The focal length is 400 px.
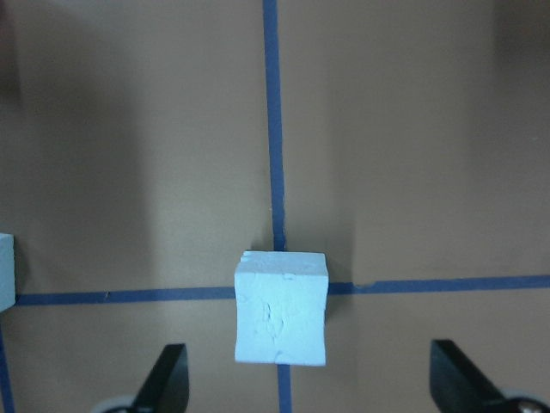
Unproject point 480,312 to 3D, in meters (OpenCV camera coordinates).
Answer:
(0.152, 0.078, 0.296)

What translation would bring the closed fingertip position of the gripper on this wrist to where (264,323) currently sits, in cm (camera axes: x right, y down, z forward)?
(-2.0, 1.3, 8.5)

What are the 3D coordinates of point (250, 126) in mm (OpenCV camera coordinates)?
(-18, -59, 286)

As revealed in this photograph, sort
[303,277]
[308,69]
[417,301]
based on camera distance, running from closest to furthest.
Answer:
[303,277] < [308,69] < [417,301]

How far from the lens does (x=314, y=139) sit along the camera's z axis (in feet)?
0.934

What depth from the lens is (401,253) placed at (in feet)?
0.962

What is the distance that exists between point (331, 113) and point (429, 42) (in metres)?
0.080

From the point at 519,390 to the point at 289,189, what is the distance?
0.234 m

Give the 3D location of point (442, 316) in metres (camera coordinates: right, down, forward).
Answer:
(0.124, 0.081, 0.298)

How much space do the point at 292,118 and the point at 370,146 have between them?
5.9 centimetres

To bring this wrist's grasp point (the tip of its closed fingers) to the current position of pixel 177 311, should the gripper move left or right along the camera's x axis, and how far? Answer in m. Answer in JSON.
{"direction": "left", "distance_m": 0.089}

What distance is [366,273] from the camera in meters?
0.297

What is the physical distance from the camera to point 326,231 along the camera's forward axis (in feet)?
0.966

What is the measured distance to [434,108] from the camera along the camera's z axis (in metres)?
0.277

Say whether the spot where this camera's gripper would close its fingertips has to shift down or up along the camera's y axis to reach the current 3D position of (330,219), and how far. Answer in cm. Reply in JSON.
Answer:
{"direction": "up", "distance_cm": 4.9}

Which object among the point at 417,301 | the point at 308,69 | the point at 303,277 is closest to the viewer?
the point at 303,277

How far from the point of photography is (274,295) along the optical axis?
0.795ft

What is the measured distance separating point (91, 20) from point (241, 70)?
112 mm

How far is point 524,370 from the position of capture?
0.988 feet

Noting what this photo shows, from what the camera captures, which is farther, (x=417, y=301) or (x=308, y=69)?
(x=417, y=301)

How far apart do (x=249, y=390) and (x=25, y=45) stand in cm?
30.9

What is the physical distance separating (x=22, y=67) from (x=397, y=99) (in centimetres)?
27.1

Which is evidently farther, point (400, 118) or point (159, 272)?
point (159, 272)

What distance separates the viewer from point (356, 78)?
0.276 m

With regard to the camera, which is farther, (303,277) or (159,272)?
(159,272)

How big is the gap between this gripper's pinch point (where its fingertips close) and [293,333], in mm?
87

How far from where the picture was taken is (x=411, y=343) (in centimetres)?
30.3
